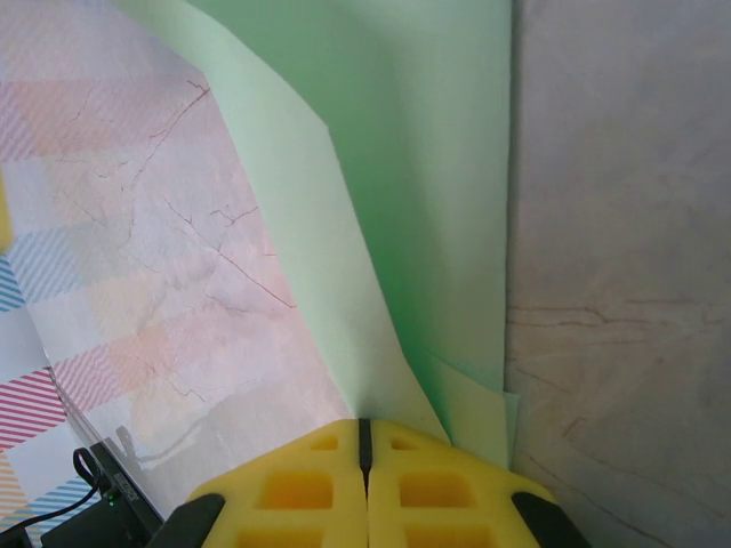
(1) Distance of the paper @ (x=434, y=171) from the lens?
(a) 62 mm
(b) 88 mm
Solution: a
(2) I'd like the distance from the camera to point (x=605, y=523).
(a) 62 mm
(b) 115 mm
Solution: a
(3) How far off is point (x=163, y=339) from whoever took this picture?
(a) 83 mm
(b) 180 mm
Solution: b
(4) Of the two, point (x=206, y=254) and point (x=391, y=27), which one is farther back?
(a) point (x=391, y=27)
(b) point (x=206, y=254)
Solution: b
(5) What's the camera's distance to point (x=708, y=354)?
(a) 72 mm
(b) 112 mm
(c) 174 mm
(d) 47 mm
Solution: d
